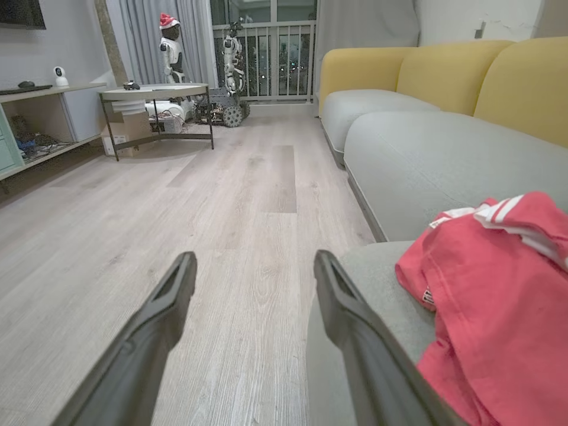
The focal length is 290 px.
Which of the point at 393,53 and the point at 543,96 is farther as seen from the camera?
the point at 393,53

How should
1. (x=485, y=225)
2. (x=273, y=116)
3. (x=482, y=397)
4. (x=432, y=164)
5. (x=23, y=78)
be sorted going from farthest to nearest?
1. (x=273, y=116)
2. (x=23, y=78)
3. (x=432, y=164)
4. (x=485, y=225)
5. (x=482, y=397)

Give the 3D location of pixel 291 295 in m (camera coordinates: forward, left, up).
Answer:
(0.875, -0.022, -0.243)

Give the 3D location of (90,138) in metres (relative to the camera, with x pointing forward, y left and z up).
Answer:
(1.974, 1.380, 0.535)

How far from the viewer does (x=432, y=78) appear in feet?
6.49

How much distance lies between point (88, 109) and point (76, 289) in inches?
63.19

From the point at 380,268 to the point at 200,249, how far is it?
0.78 metres

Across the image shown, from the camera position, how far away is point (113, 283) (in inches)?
35.29

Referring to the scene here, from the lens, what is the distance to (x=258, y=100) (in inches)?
154.65

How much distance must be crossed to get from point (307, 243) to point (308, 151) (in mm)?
1246

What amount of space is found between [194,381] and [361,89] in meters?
2.42

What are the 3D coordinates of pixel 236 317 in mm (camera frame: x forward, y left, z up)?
(794, 127, -284)

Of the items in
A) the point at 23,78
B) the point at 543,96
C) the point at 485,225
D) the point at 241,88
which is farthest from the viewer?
the point at 241,88

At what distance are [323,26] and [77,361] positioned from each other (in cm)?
368.5

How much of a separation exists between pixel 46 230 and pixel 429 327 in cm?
146.4

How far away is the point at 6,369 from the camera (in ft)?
2.02

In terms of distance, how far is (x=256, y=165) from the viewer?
1954mm

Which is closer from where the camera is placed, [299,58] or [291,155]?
[291,155]

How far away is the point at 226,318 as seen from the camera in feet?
2.58

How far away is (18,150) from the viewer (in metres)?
1.39

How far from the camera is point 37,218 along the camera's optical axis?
1.28 meters

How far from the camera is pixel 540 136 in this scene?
114.9 centimetres

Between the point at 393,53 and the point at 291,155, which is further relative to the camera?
the point at 393,53
